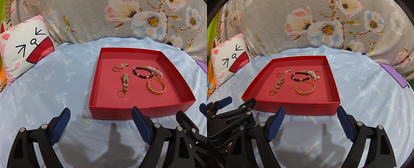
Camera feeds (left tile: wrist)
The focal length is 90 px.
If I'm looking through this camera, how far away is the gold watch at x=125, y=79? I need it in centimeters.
Its depth is about 22.6 cm.

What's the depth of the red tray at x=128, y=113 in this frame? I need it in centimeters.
Roughly 13.8 cm.

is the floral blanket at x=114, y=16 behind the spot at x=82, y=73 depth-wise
yes

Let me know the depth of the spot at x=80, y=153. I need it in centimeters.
Its depth is about 11.3 cm.

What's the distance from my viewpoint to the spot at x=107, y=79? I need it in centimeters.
Maybe 24.8 cm.

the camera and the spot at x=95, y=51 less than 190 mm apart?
no

